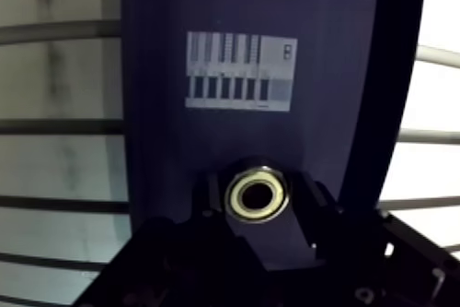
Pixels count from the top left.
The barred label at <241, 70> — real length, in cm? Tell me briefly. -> Around 5.0 cm, longest side.
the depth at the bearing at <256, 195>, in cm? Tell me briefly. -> 18.2 cm.
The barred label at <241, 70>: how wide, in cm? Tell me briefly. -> Something like 3.6 cm.
